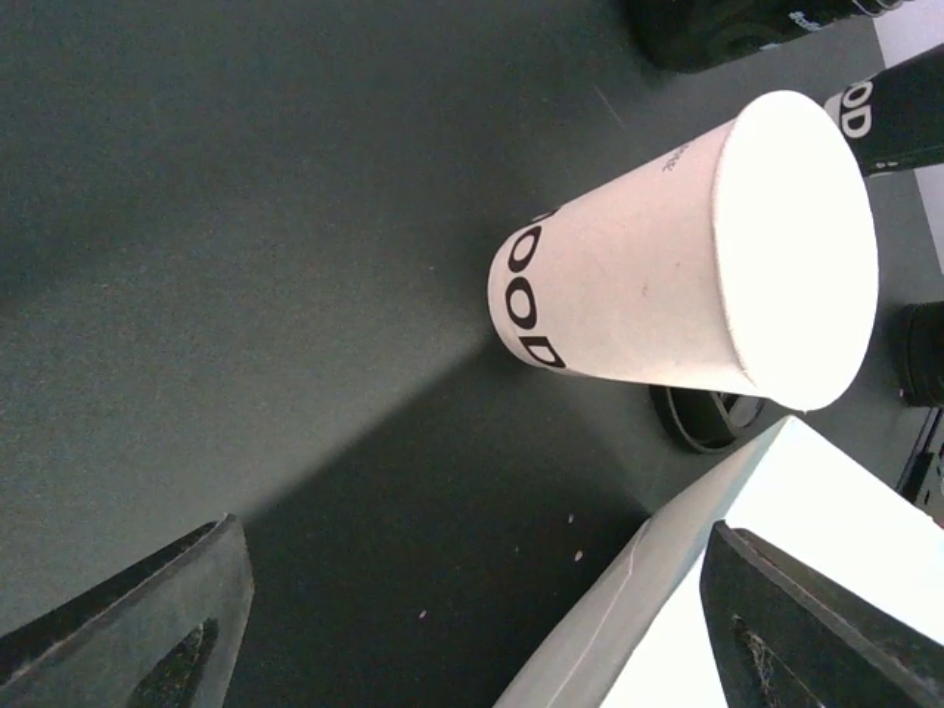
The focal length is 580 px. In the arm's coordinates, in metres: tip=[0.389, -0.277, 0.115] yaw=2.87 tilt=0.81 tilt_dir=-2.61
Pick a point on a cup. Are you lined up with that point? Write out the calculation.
Cup: at (716, 269)
Where the gripper would land, going straight down: (281, 489)
Gap right in the picture ~ 0.068 m
Gap up in the picture ~ 0.058 m
Picture right, in the arm's axes = (cos(yaw), sin(yaw)) = (cos(2.87), sin(2.87)) = (-0.963, 0.268)
Picture up, in the arm's axes = (-sin(yaw), cos(yaw)) = (-0.268, -0.963)
Move = gap right * picture right + gap up * picture up = 0.068 * (-0.963, 0.268) + 0.058 * (-0.268, -0.963) = (-0.081, -0.038) m
New position = tip + move = (0.389, -0.277) + (-0.081, -0.038) = (0.308, -0.315) m
Distance to move = sqrt((-0.081)**2 + (-0.038)**2) = 0.089 m
Lined up (within 0.02 m)? 0.089 >= 0.02, so no
